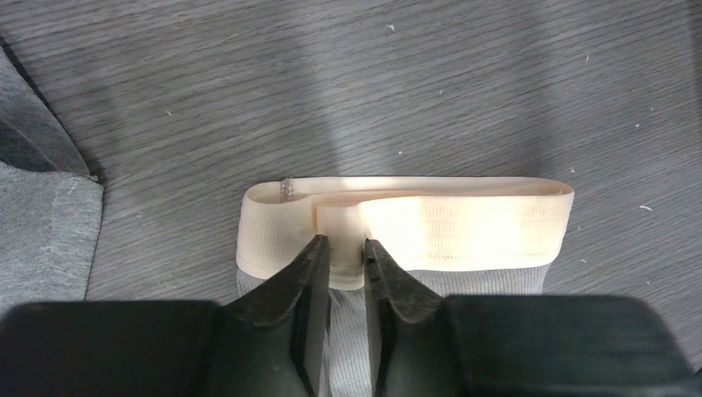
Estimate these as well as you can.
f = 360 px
1. Report the depth value at the grey cloth located at 50,190.
A. 0.114 m
B. 0.060 m
A
2. Which way is the grey cloth located at 50,190 from the fingertips, left or right, and how far?
A. left by 0.094 m
B. right by 0.094 m
A
